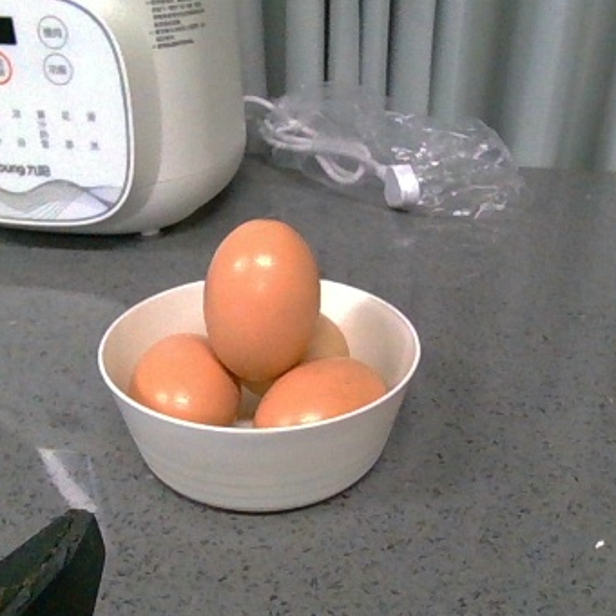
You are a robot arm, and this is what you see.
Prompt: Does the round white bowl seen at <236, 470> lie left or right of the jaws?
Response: left

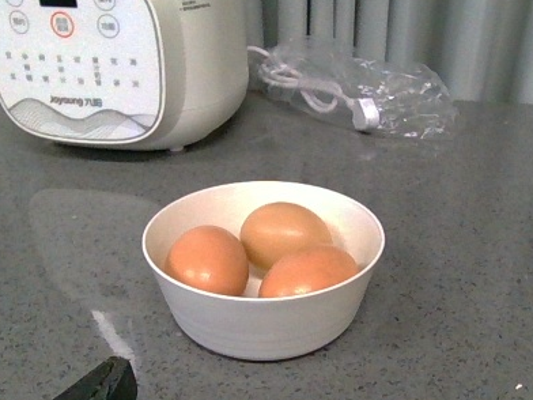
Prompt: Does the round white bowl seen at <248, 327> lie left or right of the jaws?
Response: left

